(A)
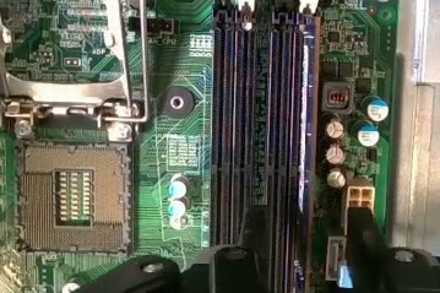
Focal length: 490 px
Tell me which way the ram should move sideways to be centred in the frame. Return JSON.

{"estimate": "left"}

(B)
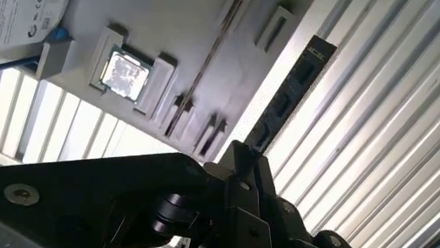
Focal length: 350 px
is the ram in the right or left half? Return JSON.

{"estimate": "right"}

